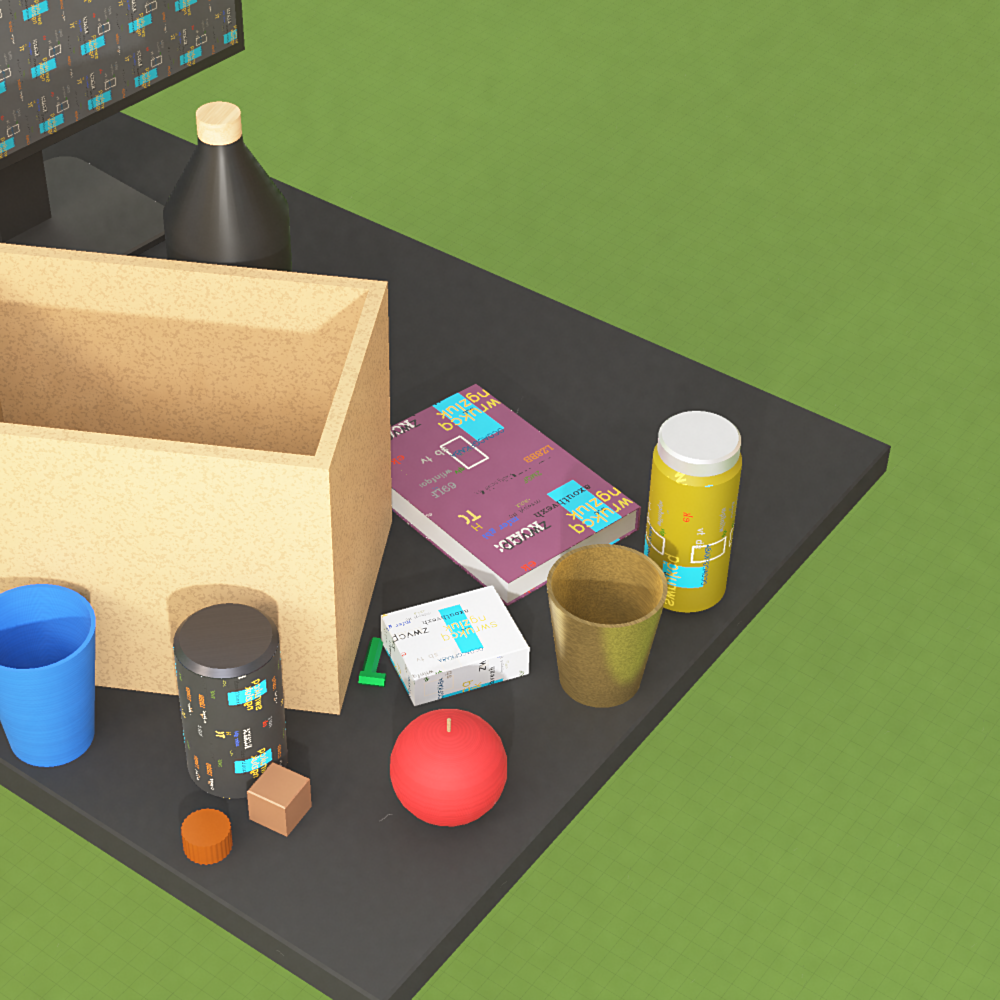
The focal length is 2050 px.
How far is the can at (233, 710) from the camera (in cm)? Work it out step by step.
Physical size ≈ 13.2 cm
Edges: (221, 604), (243, 798)
Apparent size = √((243 − 221)² + (798 − 604)²) = 195 px
Distance = focal length × physical size ÷ apparent size = 2050 × 13.2 ÷ 195 = 138.8 cm
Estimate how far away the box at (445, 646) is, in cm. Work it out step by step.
Physical size ≈ 8.9 cm
Edges: (392, 662), (516, 626)
Apparent size = √((516 − 392)² + (662 − 626)²) = 129 px
Distance = focal length × physical size ÷ apparent size = 2050 × 8.9 ÷ 129 = 141.4 cm
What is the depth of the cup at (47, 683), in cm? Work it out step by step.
Physical size ≈ 12.1 cm
Edges: (47, 766), (48, 584)
Apparent size = √((48 − 47)² + (766 − 584)²) = 182 px
Distance = focal length × physical size ÷ apparent size = 2050 × 12.1 ÷ 182 = 136.3 cm
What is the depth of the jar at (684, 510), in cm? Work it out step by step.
Physical size ≈ 6.0 cm
Edges: (648, 506), (734, 516)
Apparent size = √((734 − 648)² + (516 − 506)²) = 87 px
Distance = focal length × physical size ÷ apparent size = 2050 × 6.0 ÷ 87 = 141.4 cm
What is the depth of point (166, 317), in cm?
143.2
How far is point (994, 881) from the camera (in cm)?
222.5
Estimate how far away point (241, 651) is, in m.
1.27
